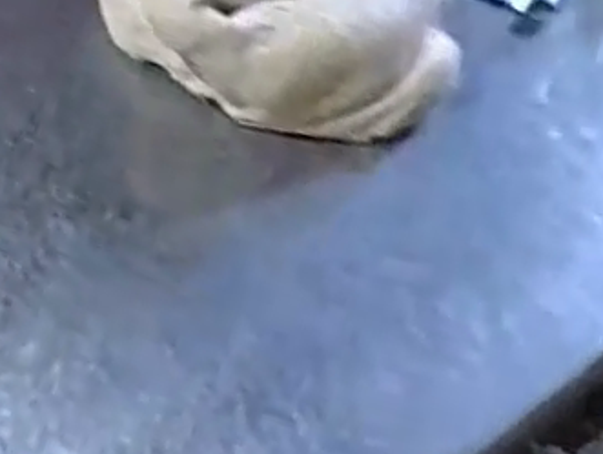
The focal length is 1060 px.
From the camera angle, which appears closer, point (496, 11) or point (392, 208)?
point (392, 208)

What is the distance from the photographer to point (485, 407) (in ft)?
2.553

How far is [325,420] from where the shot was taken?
766mm

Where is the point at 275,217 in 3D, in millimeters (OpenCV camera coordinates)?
(-21, -7, 856)

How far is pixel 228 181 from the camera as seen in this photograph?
0.866 m

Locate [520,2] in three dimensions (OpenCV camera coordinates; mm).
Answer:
(206, -213, 1025)

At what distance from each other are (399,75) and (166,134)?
198mm

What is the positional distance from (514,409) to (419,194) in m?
0.195

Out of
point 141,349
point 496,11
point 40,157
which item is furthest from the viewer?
point 496,11

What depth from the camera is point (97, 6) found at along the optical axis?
3.108 feet

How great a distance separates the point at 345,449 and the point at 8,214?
311 mm

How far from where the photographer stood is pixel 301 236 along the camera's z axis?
0.851m

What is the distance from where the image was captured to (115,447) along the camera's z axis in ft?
2.382

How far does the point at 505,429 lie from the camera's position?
30.65 inches

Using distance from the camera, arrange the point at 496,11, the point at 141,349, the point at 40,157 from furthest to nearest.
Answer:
the point at 496,11, the point at 40,157, the point at 141,349

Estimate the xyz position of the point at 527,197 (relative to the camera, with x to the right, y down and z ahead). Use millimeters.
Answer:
(183, -25, 897)

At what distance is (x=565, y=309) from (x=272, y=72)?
28.5 cm

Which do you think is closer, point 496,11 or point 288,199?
point 288,199

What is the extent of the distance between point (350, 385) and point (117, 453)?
17.5 centimetres

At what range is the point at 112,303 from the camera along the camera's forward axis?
0.786m

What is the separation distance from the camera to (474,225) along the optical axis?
87.5cm

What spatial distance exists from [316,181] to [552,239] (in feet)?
0.629
